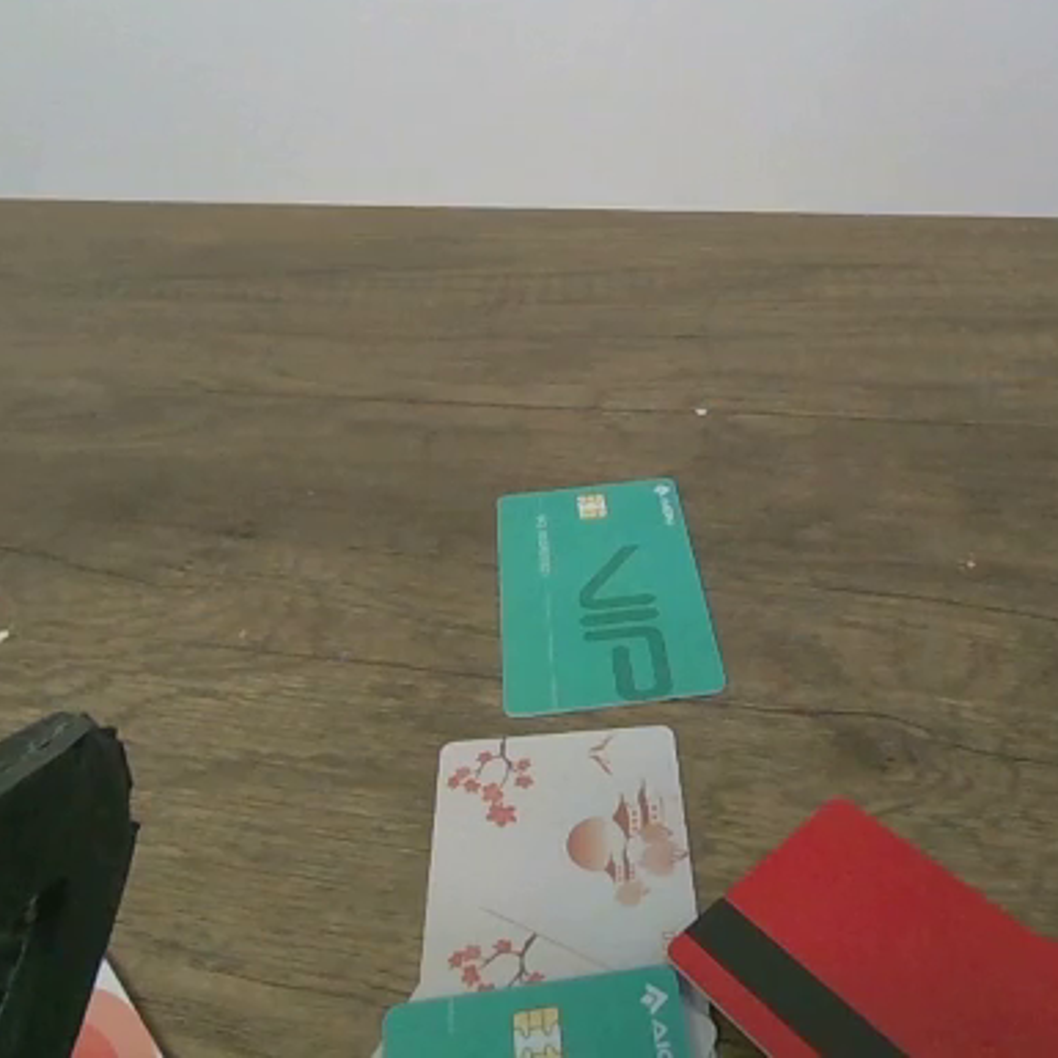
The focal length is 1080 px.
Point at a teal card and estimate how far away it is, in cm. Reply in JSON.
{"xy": [608, 600], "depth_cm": 28.8}
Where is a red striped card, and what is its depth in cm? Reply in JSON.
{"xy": [916, 960], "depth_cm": 19.9}
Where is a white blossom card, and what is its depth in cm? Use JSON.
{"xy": [561, 842], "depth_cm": 22.7}
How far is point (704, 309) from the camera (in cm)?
42.1
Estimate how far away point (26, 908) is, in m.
0.082
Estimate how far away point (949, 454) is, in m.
0.335
